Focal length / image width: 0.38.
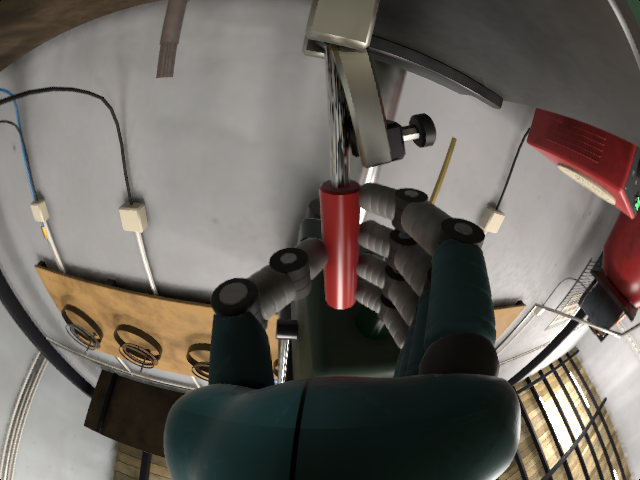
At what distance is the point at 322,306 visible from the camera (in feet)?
0.848

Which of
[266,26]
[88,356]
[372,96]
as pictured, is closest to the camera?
[372,96]

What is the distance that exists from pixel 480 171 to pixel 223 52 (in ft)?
2.257

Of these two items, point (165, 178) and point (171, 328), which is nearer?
point (165, 178)

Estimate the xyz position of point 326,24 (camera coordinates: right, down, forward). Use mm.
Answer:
(2, -75, 60)

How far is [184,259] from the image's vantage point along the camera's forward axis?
60.4cm

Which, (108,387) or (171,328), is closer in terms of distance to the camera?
(171,328)

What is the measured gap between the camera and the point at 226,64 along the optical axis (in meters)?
0.362

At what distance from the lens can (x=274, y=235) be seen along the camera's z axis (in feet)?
1.948

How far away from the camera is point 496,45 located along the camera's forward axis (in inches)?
3.22

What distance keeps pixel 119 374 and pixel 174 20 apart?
1.922m

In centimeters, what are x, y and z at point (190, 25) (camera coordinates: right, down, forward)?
(-26.1, -43.2, 29.5)

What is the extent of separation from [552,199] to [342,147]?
104.9 cm

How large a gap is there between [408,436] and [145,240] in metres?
0.734

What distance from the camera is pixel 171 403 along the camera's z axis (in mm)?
1074

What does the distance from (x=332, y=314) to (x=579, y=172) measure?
0.552 metres

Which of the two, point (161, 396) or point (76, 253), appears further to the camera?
point (161, 396)

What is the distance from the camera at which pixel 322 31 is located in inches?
2.44

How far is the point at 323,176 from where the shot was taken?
1.713 feet

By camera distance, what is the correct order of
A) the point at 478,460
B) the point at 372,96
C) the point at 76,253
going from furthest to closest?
the point at 76,253, the point at 372,96, the point at 478,460

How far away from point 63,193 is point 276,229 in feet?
2.322

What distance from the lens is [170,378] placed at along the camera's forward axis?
1042 mm

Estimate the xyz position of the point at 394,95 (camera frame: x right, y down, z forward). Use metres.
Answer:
(0.097, -0.188, 0.264)
